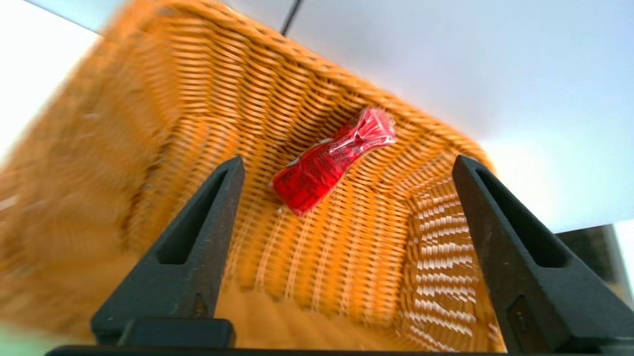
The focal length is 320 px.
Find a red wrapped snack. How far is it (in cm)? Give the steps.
Position in the image: (330, 163)
Opposite edges: (283, 200), (389, 114)
Size in pixels = sqrt((389 - 283)^2 + (200 - 114)^2) = 136 px
True size: about 9.3 cm
Distance = focal length * true size / size in pixels = 320 * 9.3 / 136 = 21.9 cm
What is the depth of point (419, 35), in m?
0.20
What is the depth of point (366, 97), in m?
0.24
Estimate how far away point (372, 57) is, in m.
0.23
